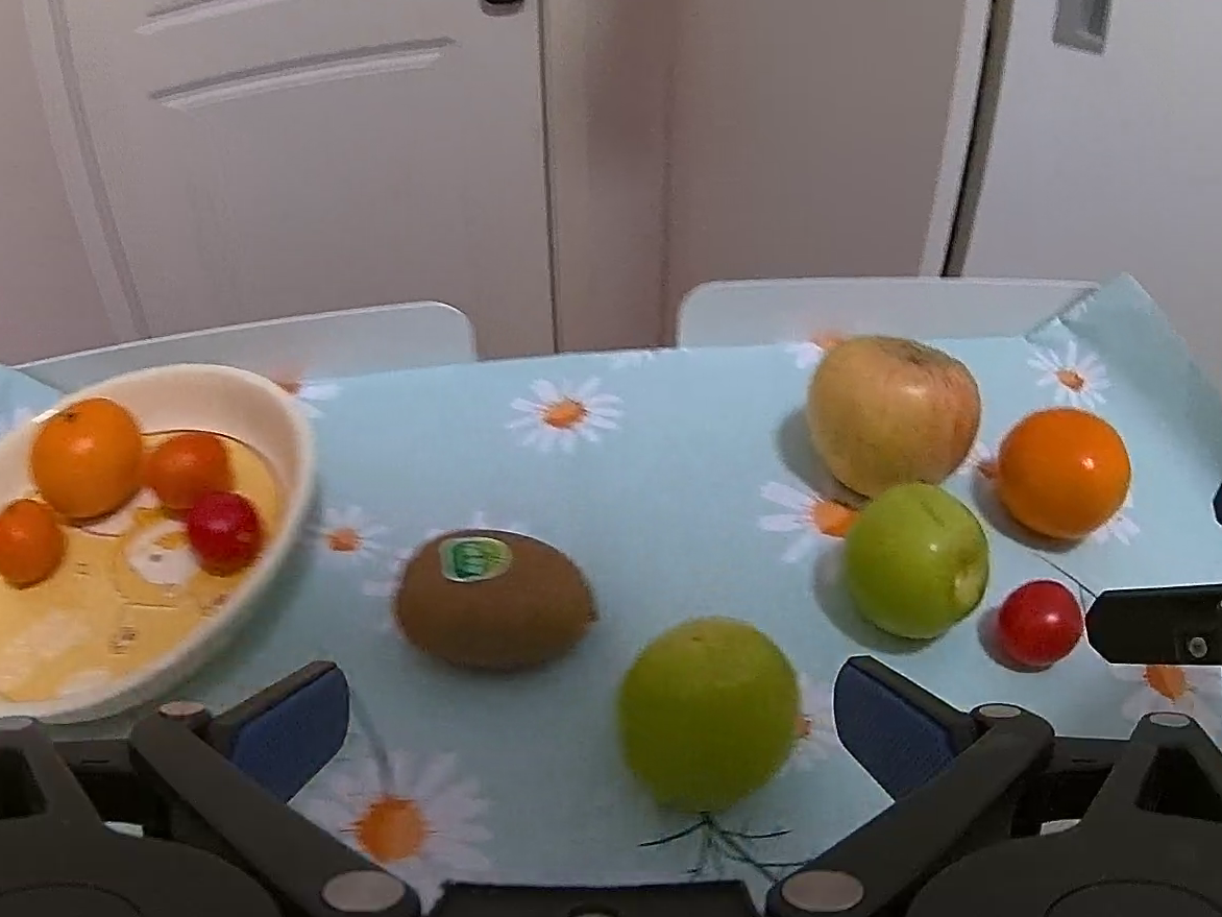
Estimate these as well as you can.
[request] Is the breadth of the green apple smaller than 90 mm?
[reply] yep
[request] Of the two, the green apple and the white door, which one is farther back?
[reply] the white door
